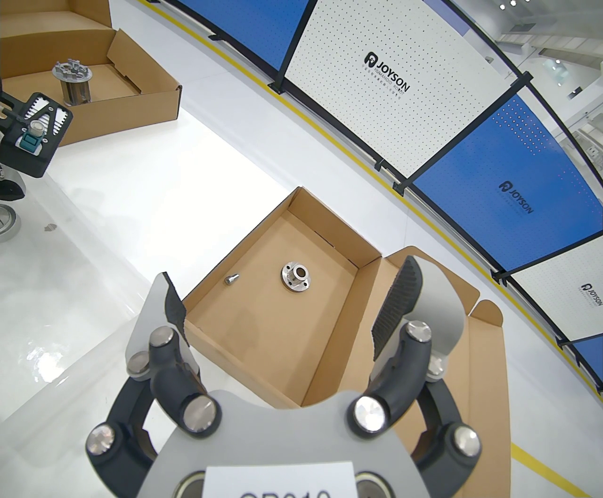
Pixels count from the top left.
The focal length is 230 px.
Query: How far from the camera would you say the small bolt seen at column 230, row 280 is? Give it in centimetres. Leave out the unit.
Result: 33.3
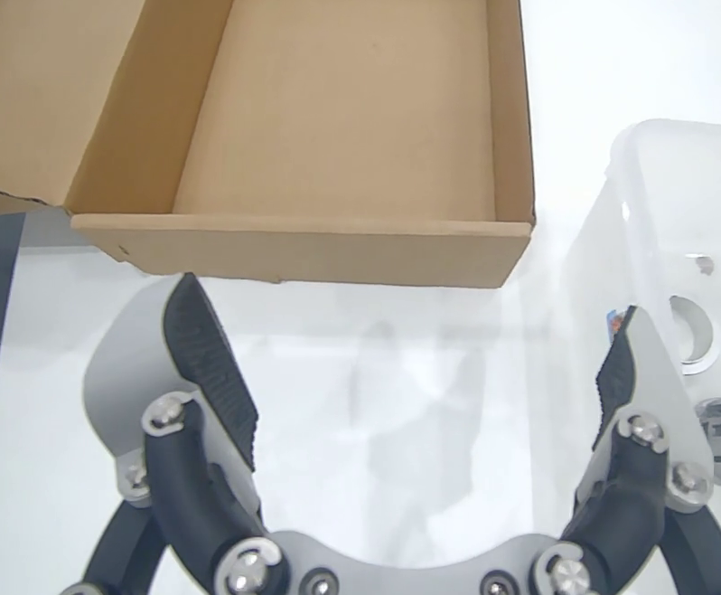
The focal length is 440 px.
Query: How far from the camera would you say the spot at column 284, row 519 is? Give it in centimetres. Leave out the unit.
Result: 21.7
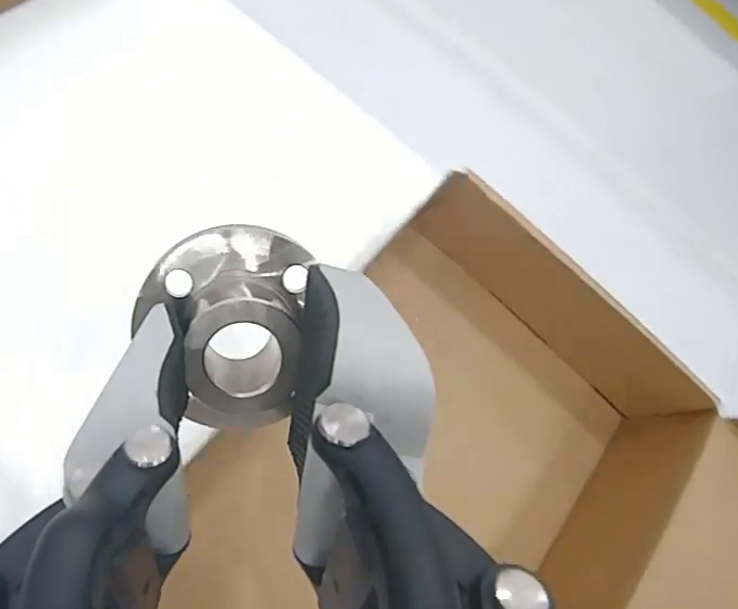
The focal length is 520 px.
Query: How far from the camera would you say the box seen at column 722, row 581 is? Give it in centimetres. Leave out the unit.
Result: 29.9
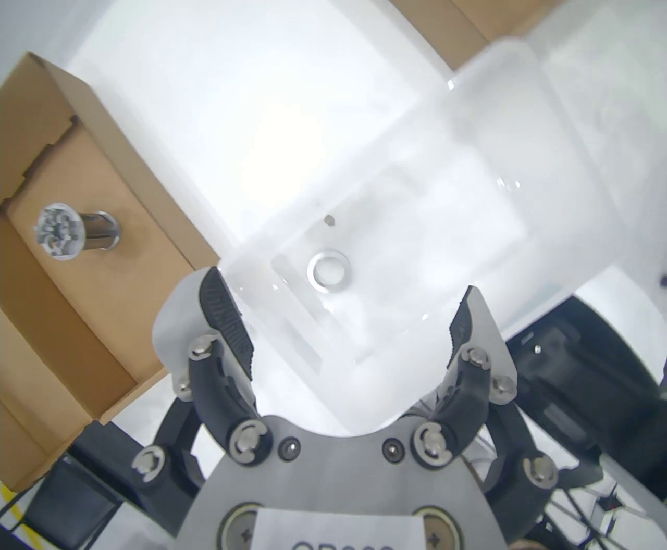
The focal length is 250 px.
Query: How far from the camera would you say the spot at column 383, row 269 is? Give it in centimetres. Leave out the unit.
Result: 28.7
